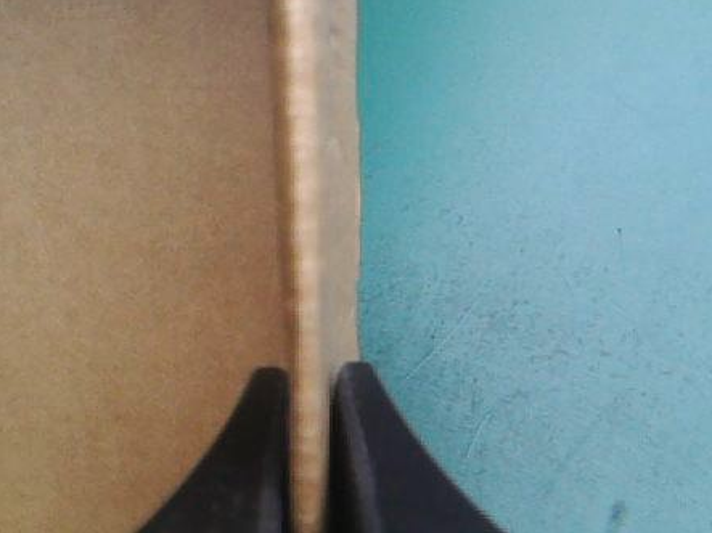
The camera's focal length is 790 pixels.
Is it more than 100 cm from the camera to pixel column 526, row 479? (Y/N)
N
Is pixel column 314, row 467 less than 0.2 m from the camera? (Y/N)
Y
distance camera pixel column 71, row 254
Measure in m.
0.177 m
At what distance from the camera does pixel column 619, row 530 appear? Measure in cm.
39.7 cm
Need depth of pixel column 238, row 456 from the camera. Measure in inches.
3.6 in
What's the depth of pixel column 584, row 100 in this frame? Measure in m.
0.479 m
